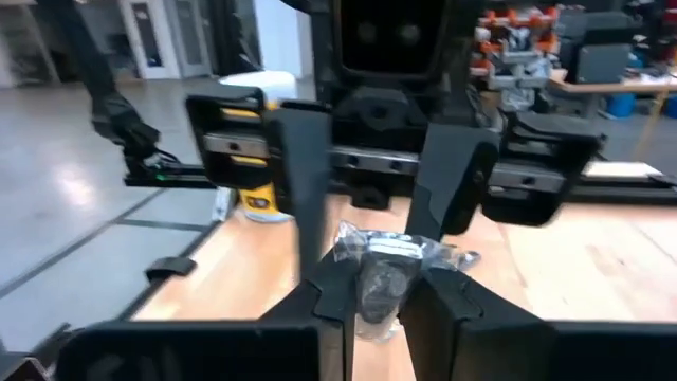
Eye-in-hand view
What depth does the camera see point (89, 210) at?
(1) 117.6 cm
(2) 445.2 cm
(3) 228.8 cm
3
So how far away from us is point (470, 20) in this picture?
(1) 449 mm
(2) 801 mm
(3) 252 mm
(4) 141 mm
4
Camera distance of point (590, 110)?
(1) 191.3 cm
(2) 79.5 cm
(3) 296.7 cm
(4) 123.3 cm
1
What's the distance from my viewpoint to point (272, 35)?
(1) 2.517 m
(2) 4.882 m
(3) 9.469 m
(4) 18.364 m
2
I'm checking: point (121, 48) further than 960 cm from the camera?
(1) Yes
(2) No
2
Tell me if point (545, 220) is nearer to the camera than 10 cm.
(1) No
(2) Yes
1
